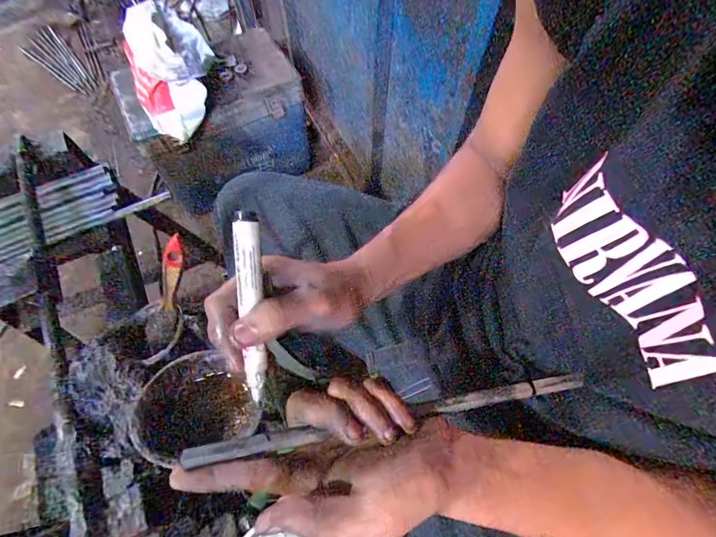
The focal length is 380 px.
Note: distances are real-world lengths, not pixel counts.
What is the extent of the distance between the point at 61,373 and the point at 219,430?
6.60 inches

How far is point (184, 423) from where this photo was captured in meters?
0.397

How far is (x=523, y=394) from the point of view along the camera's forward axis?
0.294 meters

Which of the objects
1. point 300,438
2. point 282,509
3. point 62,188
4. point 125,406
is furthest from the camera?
point 62,188

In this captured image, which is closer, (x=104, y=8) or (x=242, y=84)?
(x=242, y=84)

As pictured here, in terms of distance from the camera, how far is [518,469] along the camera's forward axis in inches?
10.07

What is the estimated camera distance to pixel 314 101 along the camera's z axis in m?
1.209

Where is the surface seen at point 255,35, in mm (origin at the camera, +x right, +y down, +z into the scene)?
(-347, -785, 1271)

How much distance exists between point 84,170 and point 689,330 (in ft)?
2.299

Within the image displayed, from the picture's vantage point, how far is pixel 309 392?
0.819 ft

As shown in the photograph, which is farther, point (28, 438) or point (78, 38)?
point (78, 38)

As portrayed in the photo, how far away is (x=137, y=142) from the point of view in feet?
3.363

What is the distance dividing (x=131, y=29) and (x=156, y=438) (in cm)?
99.3

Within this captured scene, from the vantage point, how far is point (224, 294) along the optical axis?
0.796 ft

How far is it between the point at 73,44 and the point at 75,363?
203.8 centimetres

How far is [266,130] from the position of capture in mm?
1174

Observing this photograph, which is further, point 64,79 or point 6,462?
point 64,79

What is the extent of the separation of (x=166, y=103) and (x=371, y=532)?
1079 mm

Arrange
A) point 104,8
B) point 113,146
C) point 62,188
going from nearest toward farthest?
point 62,188 < point 113,146 < point 104,8

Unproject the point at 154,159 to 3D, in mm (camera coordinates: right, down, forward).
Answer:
(-591, -317, 1092)

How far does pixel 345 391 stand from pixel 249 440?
0.066 meters

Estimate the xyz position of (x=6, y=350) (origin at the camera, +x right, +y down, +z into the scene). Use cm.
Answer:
(-101.3, 23.6, 108.5)

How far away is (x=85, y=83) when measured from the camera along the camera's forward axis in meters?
1.813
